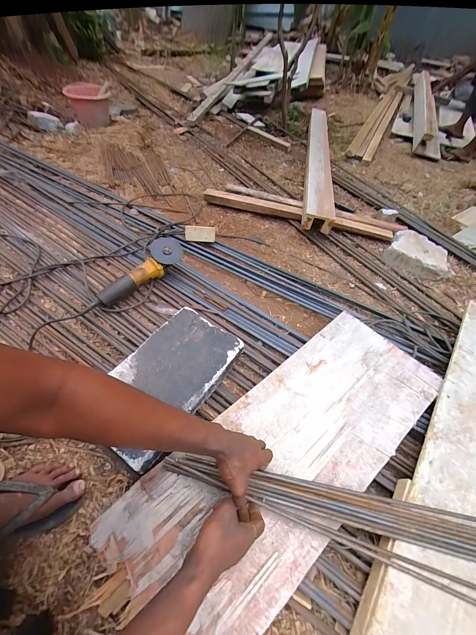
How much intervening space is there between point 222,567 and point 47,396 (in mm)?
321

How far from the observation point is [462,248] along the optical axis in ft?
3.827

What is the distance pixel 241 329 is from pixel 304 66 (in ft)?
7.895

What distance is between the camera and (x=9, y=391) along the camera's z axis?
0.799ft

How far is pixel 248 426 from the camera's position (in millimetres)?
601

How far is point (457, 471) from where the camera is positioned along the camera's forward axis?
554mm

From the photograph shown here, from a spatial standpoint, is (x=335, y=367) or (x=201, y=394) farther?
(x=335, y=367)

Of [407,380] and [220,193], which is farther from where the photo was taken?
[220,193]

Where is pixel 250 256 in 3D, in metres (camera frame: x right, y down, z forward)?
(0.047, -0.236, 1.049)

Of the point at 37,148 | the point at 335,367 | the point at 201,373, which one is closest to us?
the point at 201,373

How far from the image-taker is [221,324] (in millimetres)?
805

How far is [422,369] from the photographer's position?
697mm

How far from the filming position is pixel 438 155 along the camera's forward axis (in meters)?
1.881

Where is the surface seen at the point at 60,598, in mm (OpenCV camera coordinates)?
(-297, 471, 451)

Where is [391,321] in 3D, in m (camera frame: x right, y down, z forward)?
(0.465, 0.013, 0.813)

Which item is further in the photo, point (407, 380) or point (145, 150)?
point (145, 150)

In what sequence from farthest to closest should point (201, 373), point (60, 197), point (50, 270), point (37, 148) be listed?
point (37, 148)
point (60, 197)
point (50, 270)
point (201, 373)

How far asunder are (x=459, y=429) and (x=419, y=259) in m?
0.675

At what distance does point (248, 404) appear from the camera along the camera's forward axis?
2.080 feet

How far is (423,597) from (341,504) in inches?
6.54

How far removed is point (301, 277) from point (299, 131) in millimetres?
1649

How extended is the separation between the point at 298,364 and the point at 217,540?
0.421 m

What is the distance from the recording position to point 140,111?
2.166 metres
